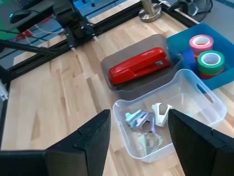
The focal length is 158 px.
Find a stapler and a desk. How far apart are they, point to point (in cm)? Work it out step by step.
Stapler: pixel (138, 67), depth ≈ 44.2 cm
Desk: pixel (65, 98), depth ≈ 52.6 cm
Difference across the image ≈ 25.4 cm
Depth difference = 52.6 − 44.2 = 8.4 cm
Total distance = √(difference across the image² + depth difference²) = √(25.4² + 8.4²) = 26.8 cm
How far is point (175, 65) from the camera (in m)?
0.411
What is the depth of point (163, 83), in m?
0.446
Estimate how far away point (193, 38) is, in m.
0.448
